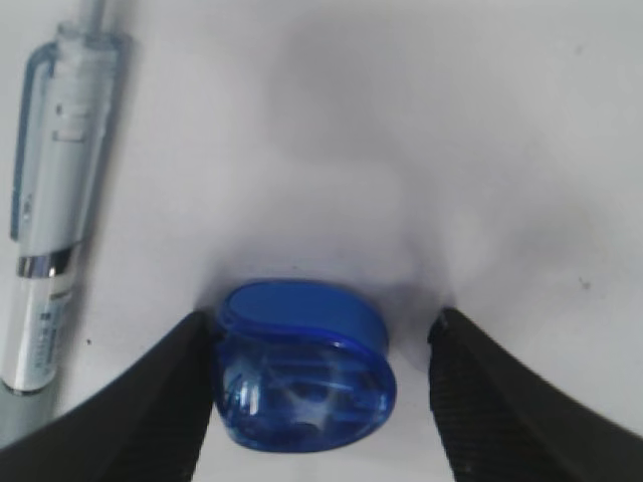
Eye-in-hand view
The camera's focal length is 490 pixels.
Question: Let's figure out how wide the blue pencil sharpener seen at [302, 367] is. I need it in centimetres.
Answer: 3.6

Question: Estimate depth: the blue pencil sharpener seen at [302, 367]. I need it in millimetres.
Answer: 99

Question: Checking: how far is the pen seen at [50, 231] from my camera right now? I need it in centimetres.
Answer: 9.8

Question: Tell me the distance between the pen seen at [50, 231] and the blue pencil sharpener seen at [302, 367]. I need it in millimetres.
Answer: 57

